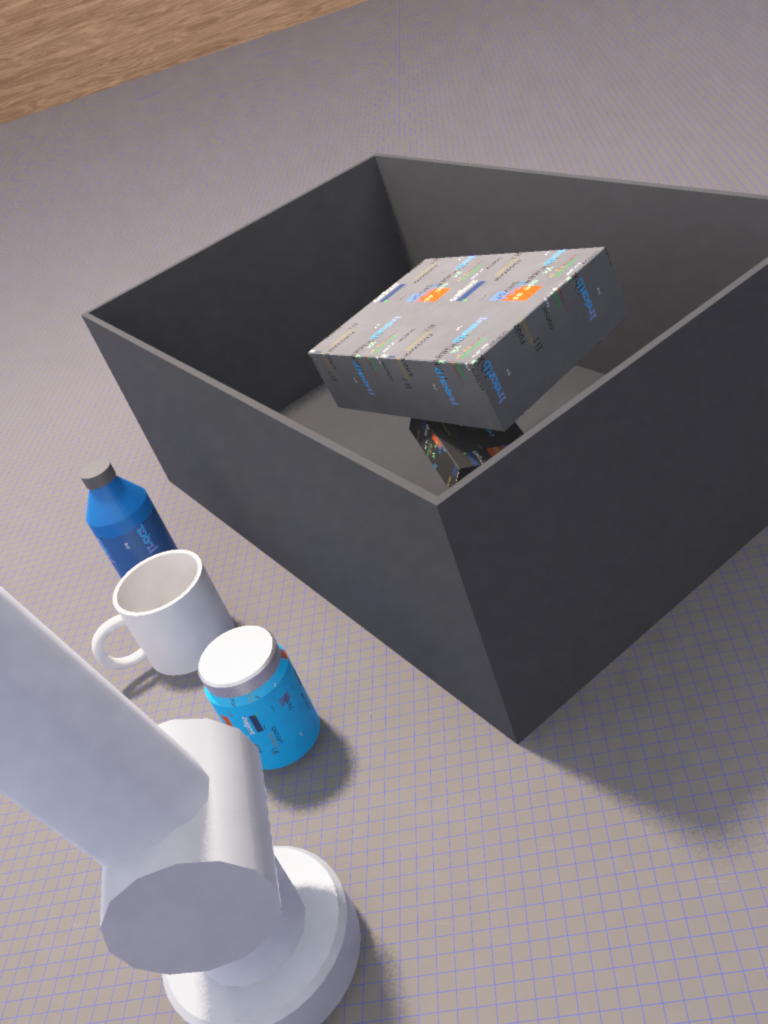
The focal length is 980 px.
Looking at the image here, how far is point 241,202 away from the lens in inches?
75.97

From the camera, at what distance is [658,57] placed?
73.23 inches

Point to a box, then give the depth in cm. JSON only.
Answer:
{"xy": [473, 336], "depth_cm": 71.8}

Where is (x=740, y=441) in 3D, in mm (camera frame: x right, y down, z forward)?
(265, -52, 726)

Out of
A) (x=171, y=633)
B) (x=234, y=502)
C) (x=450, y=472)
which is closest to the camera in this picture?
(x=450, y=472)

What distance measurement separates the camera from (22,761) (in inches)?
17.45

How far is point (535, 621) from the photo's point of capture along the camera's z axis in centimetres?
65.7

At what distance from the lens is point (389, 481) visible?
1.978 feet

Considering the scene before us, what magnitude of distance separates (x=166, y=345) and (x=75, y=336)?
613mm

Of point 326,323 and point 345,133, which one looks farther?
point 345,133

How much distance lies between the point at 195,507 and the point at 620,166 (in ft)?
2.87

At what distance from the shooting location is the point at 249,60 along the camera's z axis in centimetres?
313.0

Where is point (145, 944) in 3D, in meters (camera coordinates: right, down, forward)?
(-0.124, 0.225, 0.507)

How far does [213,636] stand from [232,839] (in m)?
0.37

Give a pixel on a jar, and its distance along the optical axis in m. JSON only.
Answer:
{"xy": [260, 694], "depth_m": 0.694}

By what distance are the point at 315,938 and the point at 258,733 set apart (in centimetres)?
16.7

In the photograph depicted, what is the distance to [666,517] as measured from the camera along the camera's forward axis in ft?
2.31

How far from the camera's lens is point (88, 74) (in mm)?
3511

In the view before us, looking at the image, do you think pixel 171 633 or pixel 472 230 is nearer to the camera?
pixel 171 633
